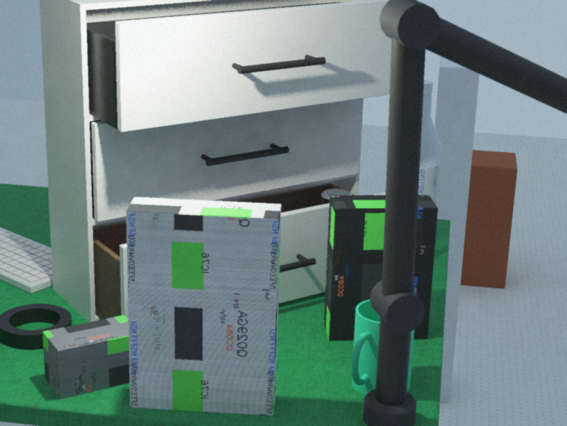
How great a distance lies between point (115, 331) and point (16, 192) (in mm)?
841

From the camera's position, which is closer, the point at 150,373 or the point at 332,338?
the point at 150,373

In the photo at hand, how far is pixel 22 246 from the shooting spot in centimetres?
196.3

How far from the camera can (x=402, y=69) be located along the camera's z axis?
1.28 metres

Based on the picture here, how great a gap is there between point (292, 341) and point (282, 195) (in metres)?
0.33

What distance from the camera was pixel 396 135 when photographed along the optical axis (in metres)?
1.31

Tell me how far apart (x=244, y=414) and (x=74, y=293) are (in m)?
0.42

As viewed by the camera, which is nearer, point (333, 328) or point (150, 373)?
point (150, 373)

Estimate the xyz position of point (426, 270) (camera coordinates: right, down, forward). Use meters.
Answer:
(0.213, 0.086, 1.659)

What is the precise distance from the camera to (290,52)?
64.79 inches

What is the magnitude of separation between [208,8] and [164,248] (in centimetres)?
58.0

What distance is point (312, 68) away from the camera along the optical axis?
1677mm

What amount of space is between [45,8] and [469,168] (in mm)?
1720

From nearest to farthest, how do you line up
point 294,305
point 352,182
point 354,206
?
point 354,206 → point 294,305 → point 352,182

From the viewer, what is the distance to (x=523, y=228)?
4831mm

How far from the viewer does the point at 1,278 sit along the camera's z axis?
185.8 cm

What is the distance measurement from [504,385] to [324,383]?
2.07 m

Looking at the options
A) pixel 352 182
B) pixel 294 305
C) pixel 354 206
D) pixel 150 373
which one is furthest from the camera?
pixel 352 182

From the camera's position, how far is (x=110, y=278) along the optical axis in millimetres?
1656

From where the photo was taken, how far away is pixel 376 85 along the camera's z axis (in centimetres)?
175.6

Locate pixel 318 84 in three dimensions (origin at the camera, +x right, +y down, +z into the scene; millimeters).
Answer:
(53, -196, 1692)

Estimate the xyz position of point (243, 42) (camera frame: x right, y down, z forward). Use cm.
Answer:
(-5.8, -24.4, 159.5)
